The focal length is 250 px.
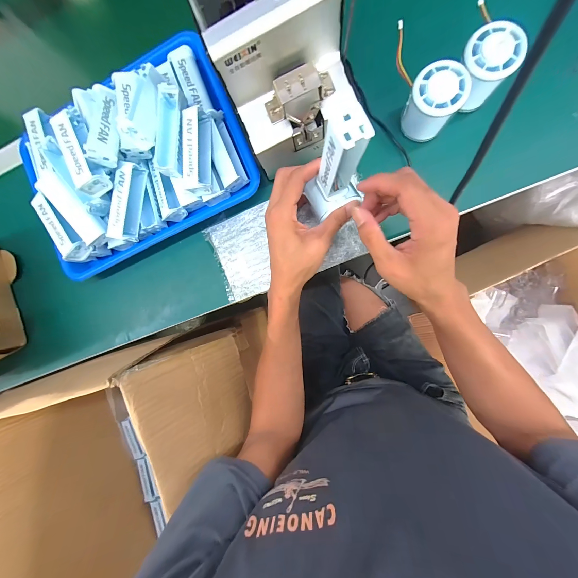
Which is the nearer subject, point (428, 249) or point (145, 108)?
point (428, 249)

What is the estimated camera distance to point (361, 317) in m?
0.49

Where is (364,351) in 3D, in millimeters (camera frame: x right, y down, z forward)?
(149, 124, 486)

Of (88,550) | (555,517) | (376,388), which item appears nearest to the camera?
(555,517)

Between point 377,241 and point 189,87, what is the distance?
338mm

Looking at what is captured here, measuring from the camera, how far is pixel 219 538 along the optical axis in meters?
0.20

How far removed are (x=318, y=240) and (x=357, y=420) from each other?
249 millimetres

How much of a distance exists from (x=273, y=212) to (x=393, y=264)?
0.14 metres

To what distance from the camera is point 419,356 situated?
18.39 inches

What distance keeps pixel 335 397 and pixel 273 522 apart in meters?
0.23

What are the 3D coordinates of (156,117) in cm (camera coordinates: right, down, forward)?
(-16.7, -21.6, 30.9)

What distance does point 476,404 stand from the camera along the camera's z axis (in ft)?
1.02

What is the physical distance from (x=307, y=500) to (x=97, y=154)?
1.439ft

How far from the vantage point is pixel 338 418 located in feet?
1.17

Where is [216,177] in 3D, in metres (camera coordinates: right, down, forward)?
(-0.100, -0.154, 0.339)

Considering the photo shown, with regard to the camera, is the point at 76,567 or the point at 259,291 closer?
the point at 259,291

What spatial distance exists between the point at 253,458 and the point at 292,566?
13.9 centimetres

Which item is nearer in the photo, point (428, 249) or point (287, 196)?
point (428, 249)

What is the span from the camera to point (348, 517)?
0.20 metres

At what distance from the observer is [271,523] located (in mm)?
208

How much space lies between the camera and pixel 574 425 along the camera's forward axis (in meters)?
0.62

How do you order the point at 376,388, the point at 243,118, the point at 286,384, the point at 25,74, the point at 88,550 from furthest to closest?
1. the point at 25,74
2. the point at 88,550
3. the point at 376,388
4. the point at 286,384
5. the point at 243,118

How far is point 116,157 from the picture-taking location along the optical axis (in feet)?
1.02
